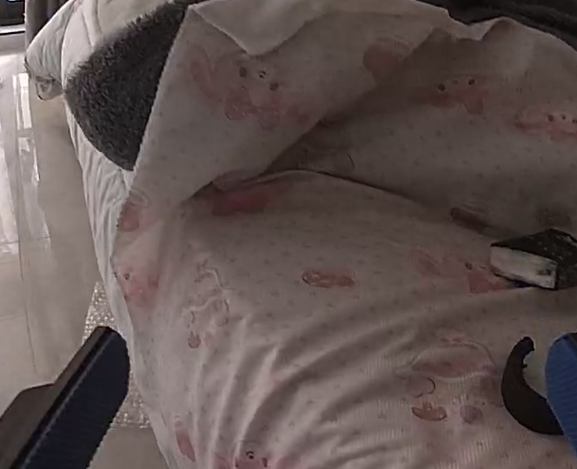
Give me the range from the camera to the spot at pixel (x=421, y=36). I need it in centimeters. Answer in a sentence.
Seen from the camera, the spot at pixel (x=421, y=36) lies at a depth of 31.9 cm.
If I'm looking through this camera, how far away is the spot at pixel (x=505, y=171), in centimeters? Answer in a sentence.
The distance from the camera to the spot at pixel (x=505, y=171) is 34.0 cm.
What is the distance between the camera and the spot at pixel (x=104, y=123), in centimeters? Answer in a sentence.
From the viewpoint of this photo, the spot at pixel (x=104, y=123) is 35.0 cm away.
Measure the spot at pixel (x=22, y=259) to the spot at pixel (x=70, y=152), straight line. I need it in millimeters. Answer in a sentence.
The distance of the spot at pixel (x=22, y=259) from the spot at pixel (x=70, y=152) is about 405 mm.
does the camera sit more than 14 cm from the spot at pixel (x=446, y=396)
yes
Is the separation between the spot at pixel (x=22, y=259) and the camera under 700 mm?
no
